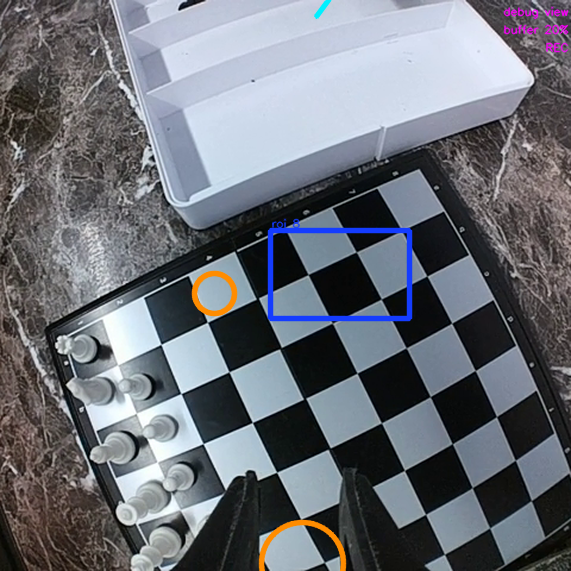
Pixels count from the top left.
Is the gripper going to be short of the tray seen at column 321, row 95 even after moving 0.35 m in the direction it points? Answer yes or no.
No
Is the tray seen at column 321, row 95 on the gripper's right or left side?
Right for the tray seen at column 321, row 95.
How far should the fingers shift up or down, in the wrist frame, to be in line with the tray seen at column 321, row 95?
About 0.094 m up.
